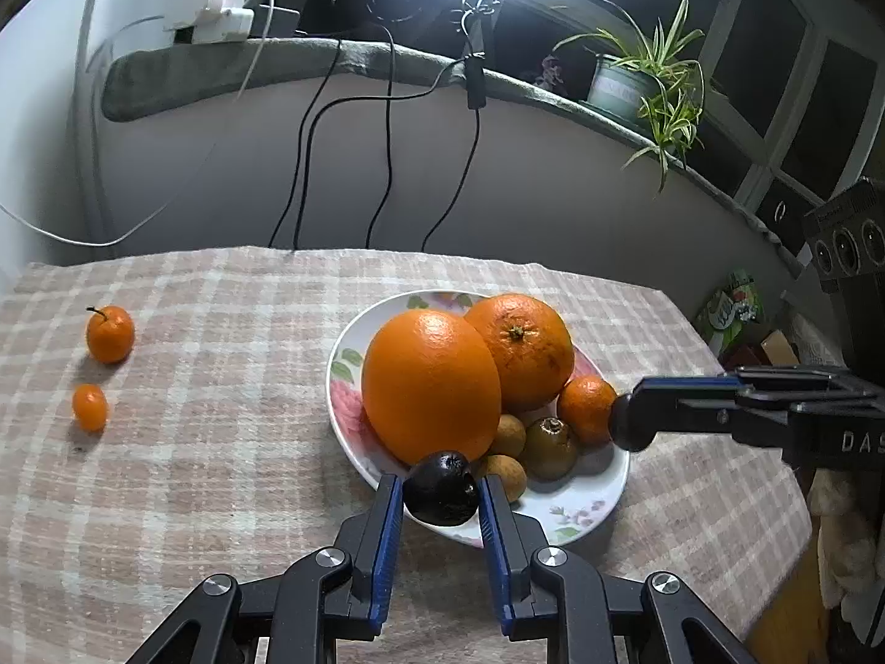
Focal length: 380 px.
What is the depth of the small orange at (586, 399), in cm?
21.0
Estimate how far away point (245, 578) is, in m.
0.133
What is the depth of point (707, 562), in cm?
19.2
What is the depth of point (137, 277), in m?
0.227
